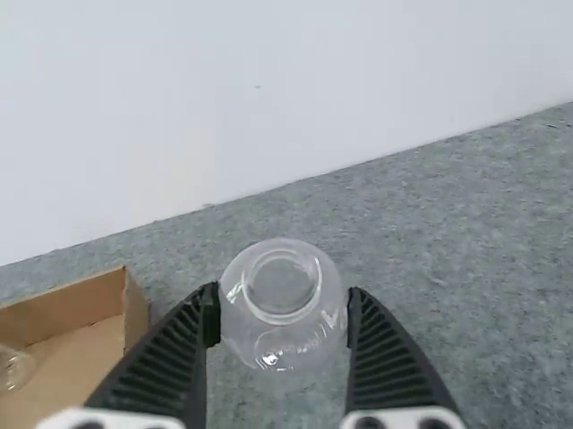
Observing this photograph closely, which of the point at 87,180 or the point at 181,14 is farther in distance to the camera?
the point at 87,180

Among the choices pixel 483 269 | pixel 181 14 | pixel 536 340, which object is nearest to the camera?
pixel 536 340

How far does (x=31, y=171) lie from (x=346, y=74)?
372mm

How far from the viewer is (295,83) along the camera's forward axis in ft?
1.52

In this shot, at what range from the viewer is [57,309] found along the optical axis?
14.57 inches

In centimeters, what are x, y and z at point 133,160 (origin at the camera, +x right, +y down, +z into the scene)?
(-18.7, -6.3, 47.1)

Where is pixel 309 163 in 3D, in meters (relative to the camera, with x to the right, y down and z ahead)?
(0.019, -0.067, 0.524)

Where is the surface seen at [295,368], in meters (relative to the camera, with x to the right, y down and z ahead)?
(0.000, 0.047, 0.123)

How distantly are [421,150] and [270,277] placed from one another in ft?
1.50

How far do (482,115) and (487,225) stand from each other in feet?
0.69

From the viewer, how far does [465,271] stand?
1.181ft

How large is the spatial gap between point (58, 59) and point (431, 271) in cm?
41.1

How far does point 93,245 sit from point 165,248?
0.11 m

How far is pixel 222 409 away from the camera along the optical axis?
299 millimetres

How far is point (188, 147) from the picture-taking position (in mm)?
477

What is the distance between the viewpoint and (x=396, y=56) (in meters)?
0.47

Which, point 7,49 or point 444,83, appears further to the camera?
point 444,83

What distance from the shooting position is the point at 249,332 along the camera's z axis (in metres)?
0.12

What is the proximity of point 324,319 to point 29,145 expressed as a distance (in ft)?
1.45

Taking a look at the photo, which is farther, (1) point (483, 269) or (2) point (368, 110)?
(2) point (368, 110)

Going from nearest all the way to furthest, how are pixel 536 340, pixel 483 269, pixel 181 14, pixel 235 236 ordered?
pixel 536 340, pixel 483 269, pixel 181 14, pixel 235 236

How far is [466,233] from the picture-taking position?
39.8cm

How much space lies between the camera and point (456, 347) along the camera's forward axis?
30.3 centimetres
